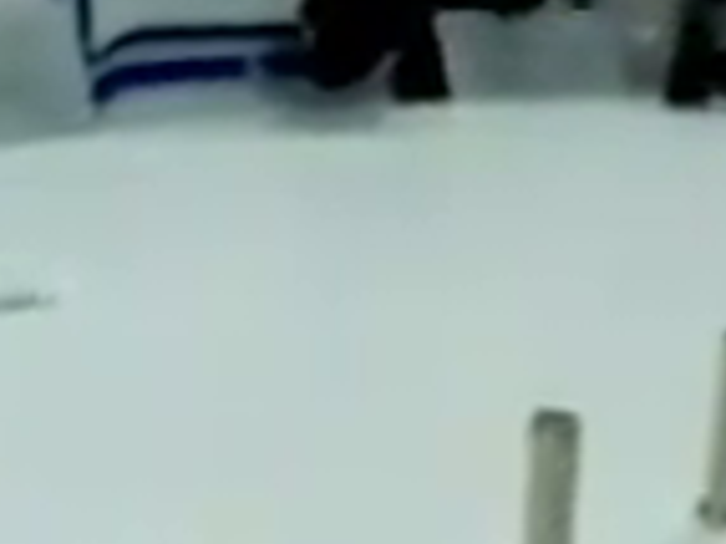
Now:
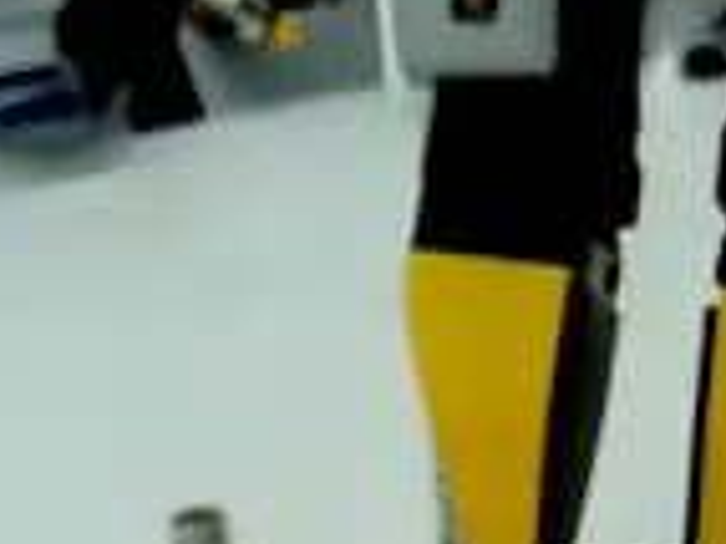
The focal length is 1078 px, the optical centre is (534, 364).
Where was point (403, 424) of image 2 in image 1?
[670, 397]
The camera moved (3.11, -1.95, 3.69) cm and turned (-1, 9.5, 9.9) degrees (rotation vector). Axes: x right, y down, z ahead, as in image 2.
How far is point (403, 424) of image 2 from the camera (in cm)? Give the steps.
Match in image 1: (670, 397)
Lens distortion: small
Corrected for the turn = (670, 397) rotated by (1, -9.5, -9.9) degrees = (493, 370)
Shift in x = 493 - 403 = 90 px
Pixels from centre = 493 - 534 = -41 px
Depth = (focal length · move right - pixels from centre · move ahead) / shift = (1078 · 3.11 - (-41) · 3.69) / 90 = (3352.58 - (-151.29)) / 90 = 3503.87 / 90 = 38.9 cm
